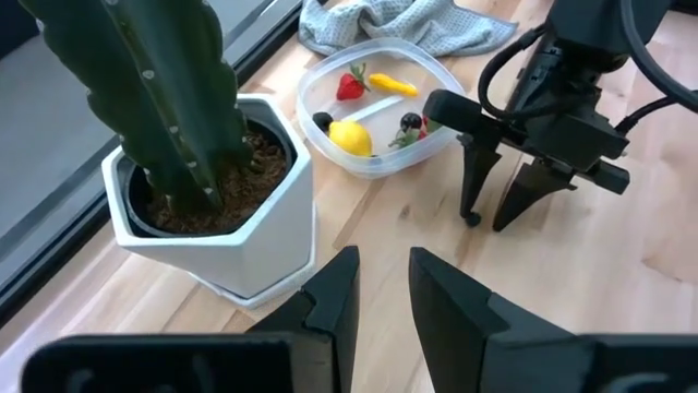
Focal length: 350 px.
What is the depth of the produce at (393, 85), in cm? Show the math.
Real span ≈ 6.6 cm
Edges: (369, 78), (417, 92)
Span in the image = √((417 − 369)² + (92 − 78)²) = 50 px
Depth = focal length × real span ÷ span in the image = 350 × 6.6 ÷ 50 = 46.2 cm
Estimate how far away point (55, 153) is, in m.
1.872
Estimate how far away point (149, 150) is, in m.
0.190
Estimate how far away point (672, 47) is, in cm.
52.2
